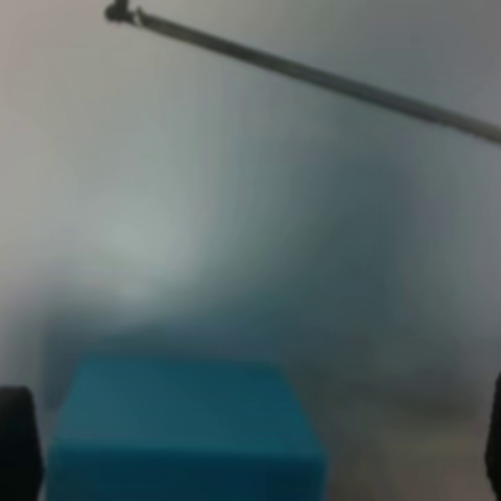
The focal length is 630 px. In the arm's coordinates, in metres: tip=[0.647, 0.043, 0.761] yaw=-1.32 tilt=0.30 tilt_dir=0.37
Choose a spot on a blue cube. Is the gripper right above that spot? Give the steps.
Blue cube: pixel (217, 456)
Spot straight below the gripper: (255, 415)
Error right in the image ≈ -0.006 m
Error up in the image ≈ 0.000 m
Image right, in the arm's axes = (cos(yaw), sin(yaw)) = (cos(-1.32), sin(-1.32)) = (0.248, -0.969)
Image up, in the arm's axes = (-sin(yaw), cos(yaw)) = (0.969, 0.248)
Move = error right * image right + error up * image up = -0.006 * (0.248, -0.969) + 0.000 * (0.969, 0.248) = (-0.001, 0.006) m
Goal = tip + move = (0.647, 0.043) + (-0.001, 0.006) = (0.646, 0.049) m
Distance to move = sqrt((-0.001)^2 + 0.006^2) = 0.006 m
Lined up (within 0.02 m)? 0.006 < 0.02, so yes
